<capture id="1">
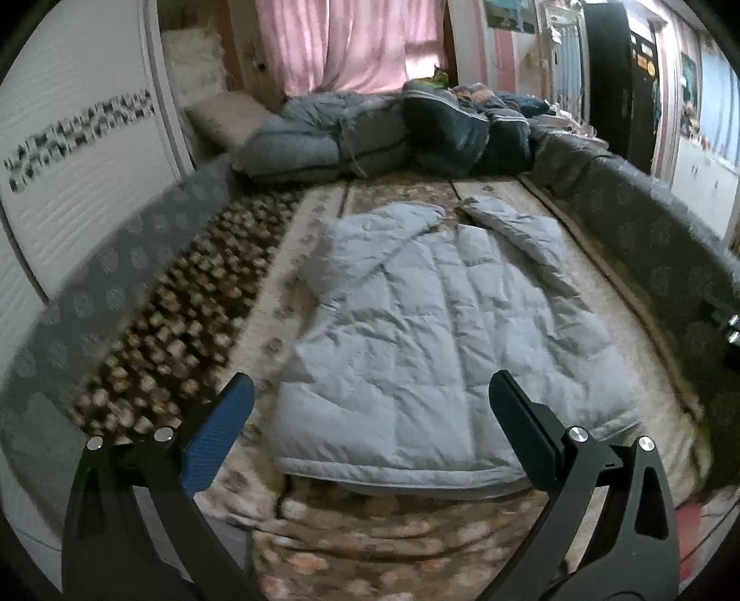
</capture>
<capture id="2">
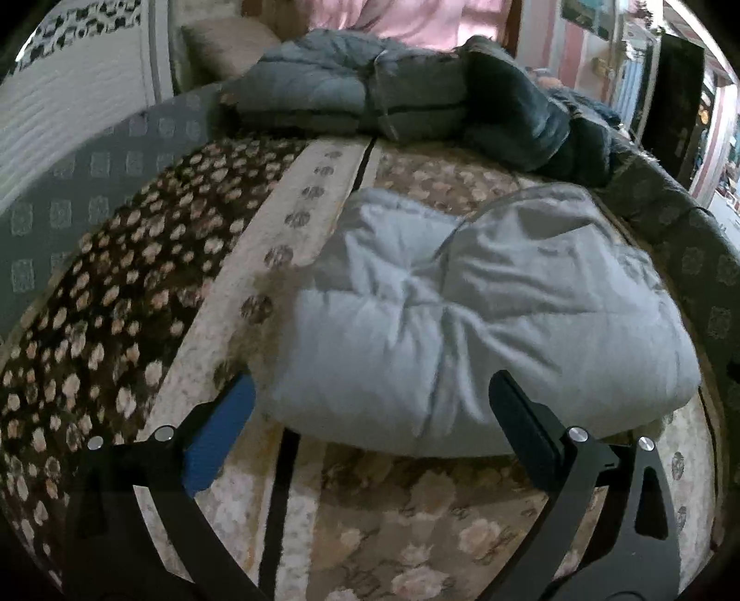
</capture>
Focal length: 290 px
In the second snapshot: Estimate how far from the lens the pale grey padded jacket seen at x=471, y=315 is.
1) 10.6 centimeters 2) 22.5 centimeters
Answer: 2
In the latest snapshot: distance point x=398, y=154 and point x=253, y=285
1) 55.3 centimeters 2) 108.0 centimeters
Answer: 1
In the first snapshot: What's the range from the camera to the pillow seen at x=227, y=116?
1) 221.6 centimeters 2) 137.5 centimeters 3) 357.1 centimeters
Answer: 2
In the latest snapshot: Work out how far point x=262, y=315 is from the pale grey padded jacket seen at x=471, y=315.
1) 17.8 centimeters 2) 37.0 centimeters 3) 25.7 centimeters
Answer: 3
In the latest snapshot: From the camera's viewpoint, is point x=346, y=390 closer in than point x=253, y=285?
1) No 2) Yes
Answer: 2
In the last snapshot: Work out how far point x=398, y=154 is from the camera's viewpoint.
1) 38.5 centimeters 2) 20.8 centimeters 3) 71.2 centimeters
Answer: 3
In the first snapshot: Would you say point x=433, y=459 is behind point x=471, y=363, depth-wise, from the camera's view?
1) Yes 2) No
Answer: 2
